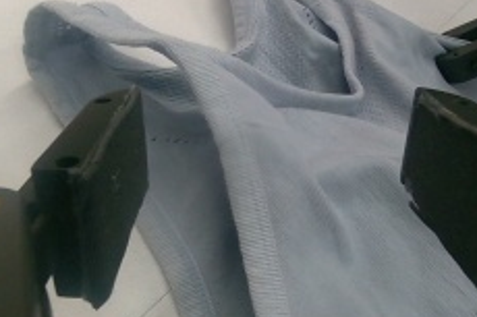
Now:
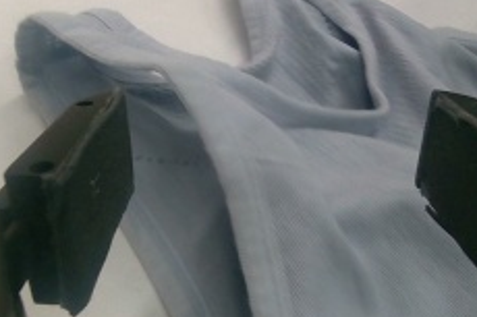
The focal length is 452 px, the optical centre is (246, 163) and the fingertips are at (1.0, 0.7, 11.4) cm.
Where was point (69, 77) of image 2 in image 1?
[69, 63]
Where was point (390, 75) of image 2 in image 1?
[366, 65]
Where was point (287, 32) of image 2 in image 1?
[271, 22]
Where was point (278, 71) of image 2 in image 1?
[261, 57]
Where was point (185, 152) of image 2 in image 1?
[176, 131]
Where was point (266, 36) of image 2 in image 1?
[250, 24]
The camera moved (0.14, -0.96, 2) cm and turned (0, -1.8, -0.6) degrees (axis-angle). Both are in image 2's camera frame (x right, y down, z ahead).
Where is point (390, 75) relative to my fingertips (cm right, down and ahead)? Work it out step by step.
In image 1: (366, 65)
Lens distortion: small
With the camera's turn undone = (366, 65) rotated by (0, 1.8, 0.6) degrees = (382, 65)
Shift in y = 65 − 75 = -10 px
Pixels from centre = 65 − 163 = -98 px
Depth = (focal length × move down − pixels from centre × move ahead) ÷ shift = (452 × (-0.96) − (-98) × 2) ÷ (-10) = (-433.92 − (-196)) ÷ (-10) = -237.92 ÷ (-10) = 23.8 cm
Right of the camera = (x − centre x) × depth ÷ focal length = (390 − 246) × 23.8 ÷ 452 = 7.6 cm
Down from the camera = (y − centre y) × depth ÷ focal length = (75 − 163) × 23.8 ÷ 452 = -4.6 cm
From the fingertips = (right, down, depth) − fingertips = (7.6, -4.6, 23.8) − (1.0, 0.7, 11.4) = (6.6, -5.3, 12.4) cm
Would the fingertips close on that exact spot? no
